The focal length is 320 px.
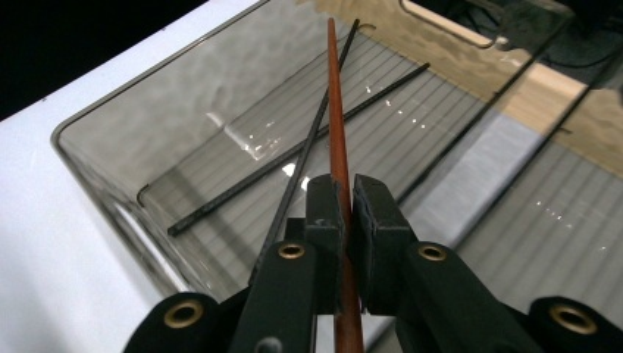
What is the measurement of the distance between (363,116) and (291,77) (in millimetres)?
73

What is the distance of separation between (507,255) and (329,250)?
16.9 centimetres

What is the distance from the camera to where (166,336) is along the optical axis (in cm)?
5.1

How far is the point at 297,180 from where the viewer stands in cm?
22.5

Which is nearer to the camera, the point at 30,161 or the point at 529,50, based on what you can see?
the point at 529,50

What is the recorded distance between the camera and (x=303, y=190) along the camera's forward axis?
0.223 metres

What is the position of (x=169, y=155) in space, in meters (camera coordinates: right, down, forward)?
(-0.102, -0.016, 0.231)

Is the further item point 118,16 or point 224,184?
point 118,16

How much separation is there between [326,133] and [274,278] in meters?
0.193

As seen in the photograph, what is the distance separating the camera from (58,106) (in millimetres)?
280

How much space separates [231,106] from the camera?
0.808ft

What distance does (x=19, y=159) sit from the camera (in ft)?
0.834

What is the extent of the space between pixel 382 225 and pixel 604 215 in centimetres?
21.4

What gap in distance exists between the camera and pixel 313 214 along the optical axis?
0.260 feet

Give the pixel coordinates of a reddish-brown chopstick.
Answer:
(338, 124)

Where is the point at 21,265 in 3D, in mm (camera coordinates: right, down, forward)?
(-193, 59, 212)

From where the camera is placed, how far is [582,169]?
21.8cm

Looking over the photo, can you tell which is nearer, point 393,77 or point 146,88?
point 146,88
